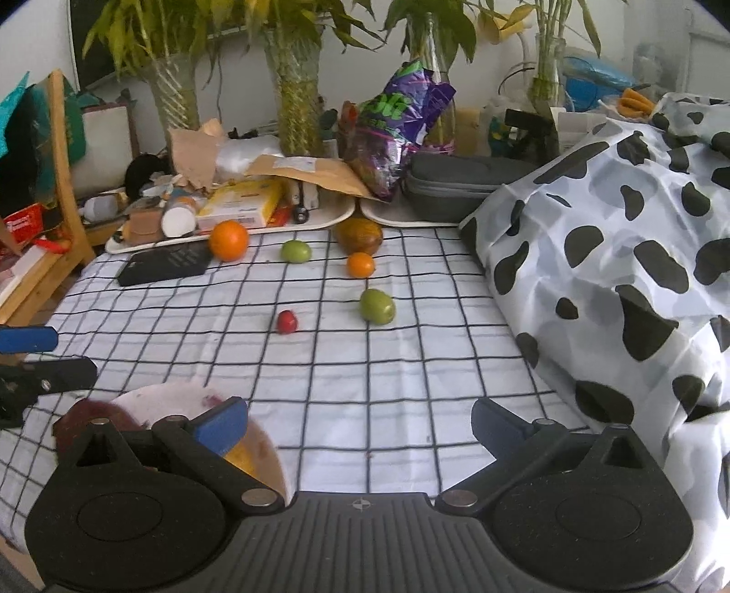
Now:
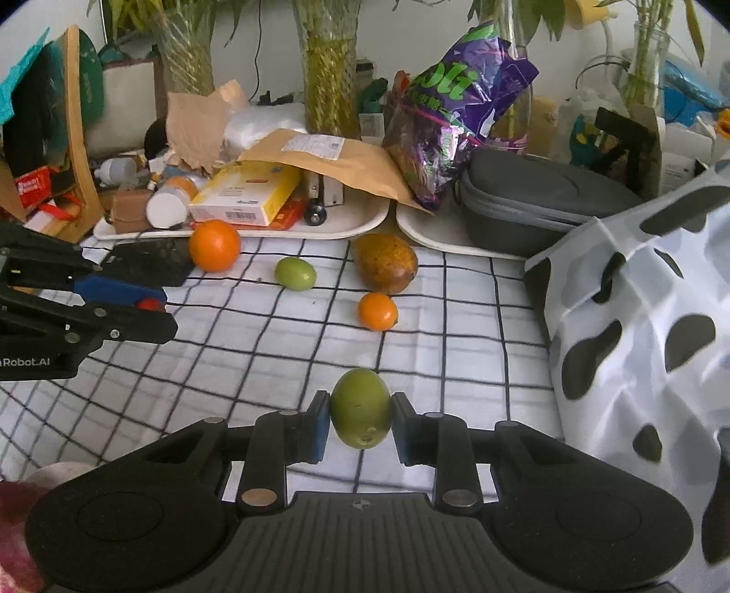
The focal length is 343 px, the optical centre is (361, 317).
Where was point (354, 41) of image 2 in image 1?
[316, 82]
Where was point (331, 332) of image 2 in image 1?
[329, 283]
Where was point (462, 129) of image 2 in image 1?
[403, 140]
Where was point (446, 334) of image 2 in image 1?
[410, 274]
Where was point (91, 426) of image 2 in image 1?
[143, 377]
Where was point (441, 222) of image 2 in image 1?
[395, 209]
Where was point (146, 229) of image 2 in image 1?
[161, 239]
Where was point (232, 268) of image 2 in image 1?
[244, 256]
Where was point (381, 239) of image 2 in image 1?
[355, 221]
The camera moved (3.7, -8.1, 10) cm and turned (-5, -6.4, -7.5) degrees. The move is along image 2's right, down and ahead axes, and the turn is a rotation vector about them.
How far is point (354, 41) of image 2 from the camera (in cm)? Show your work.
Same point in image 1: (316, 82)
Lens distortion: too large to triangulate
Depth by eye: about 31.8 cm
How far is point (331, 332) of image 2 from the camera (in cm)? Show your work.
Same point in image 1: (329, 283)
Lens distortion: small
Corrected for the turn = (329, 283) rotated by (5, 6.4, 7.5) degrees = (374, 251)
Shift in y = 251 - 332 = -81 px
Pixels from centre = 251 - 317 = -66 px
Depth = (focal length * move down - pixels from centre * move ahead) / shift = (343 * (-8.1) - (-66) * 10) / (-81) = (-2778.3 - (-660)) / (-81) = -2118.3 / (-81) = 26.2 cm
